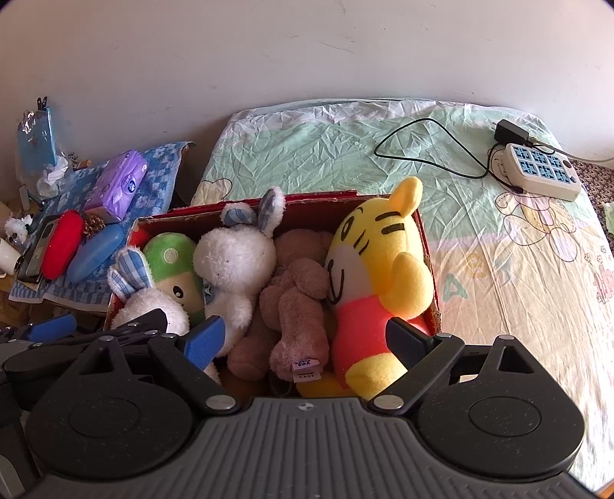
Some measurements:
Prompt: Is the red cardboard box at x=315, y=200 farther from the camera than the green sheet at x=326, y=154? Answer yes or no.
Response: no

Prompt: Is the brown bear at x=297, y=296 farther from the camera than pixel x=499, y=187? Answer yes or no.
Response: no

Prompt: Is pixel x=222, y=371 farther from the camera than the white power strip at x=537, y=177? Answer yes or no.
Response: no

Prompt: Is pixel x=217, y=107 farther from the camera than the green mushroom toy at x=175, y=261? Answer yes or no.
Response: yes

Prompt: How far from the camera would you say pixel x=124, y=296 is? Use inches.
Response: about 9.4 in

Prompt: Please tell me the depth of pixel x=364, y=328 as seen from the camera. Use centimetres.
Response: about 19.3 cm

